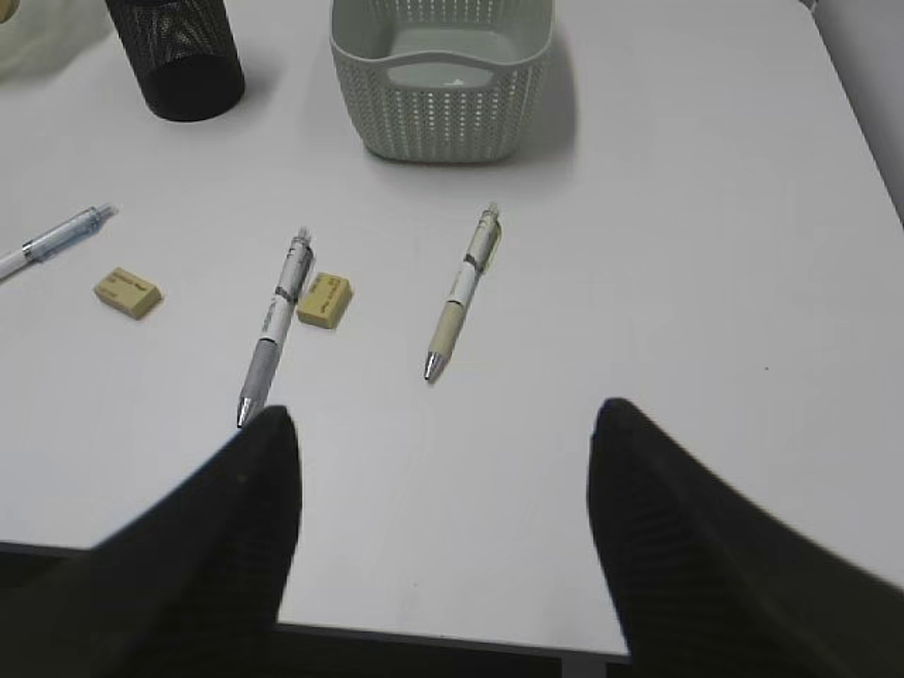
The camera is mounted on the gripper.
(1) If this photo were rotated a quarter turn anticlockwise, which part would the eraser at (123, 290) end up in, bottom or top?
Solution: bottom
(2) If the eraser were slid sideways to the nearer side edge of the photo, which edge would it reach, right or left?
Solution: left
